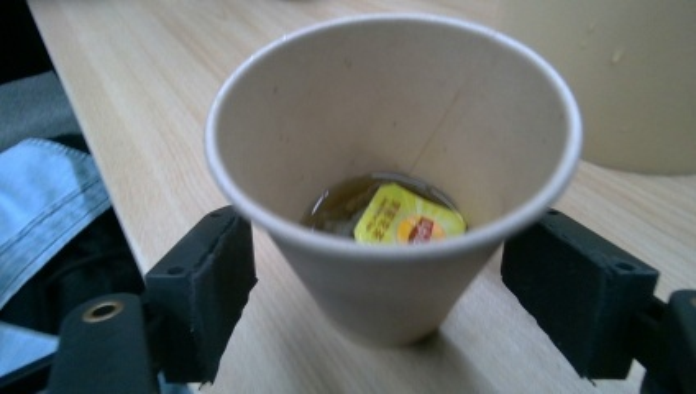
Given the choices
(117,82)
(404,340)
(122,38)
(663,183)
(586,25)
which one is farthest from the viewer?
(122,38)

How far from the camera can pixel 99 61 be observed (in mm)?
256

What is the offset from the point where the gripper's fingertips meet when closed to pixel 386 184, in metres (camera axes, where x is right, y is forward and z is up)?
(0.004, 0.006, 0.013)

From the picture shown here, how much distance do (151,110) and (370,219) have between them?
171 millimetres

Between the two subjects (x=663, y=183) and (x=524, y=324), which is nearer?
(x=524, y=324)

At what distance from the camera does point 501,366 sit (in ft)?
0.38

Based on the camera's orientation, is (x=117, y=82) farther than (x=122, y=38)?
No

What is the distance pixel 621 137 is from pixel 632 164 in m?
0.02

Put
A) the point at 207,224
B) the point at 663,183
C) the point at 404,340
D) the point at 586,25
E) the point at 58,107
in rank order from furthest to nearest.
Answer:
the point at 58,107, the point at 663,183, the point at 586,25, the point at 404,340, the point at 207,224

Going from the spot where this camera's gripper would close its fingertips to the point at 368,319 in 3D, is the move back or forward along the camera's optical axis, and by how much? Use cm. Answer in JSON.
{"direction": "back", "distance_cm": 2.3}

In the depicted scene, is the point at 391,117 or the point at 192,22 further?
the point at 192,22

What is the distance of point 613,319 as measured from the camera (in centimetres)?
6.3

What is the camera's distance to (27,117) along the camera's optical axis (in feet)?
3.98

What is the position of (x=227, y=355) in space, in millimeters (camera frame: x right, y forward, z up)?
(-40, 121, -54)

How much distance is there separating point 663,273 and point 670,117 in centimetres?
5.9

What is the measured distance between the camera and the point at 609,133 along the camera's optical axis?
14.9 centimetres

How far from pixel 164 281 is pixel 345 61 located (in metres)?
0.07

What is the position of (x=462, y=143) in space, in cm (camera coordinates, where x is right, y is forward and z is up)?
(3.4, 10.4, 1.6)

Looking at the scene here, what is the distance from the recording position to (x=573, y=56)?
14.3cm

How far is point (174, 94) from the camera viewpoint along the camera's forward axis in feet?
0.73

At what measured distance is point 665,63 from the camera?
12.3 cm

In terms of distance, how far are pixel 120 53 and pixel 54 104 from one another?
1334mm

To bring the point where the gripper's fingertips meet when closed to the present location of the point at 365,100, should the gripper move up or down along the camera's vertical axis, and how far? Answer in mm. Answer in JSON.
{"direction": "up", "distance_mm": 38}

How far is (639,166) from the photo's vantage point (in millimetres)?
155

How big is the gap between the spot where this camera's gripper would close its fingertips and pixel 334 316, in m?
0.03

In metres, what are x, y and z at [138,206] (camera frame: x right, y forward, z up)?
(-0.097, 0.166, -0.004)

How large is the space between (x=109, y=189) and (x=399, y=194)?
0.474 ft
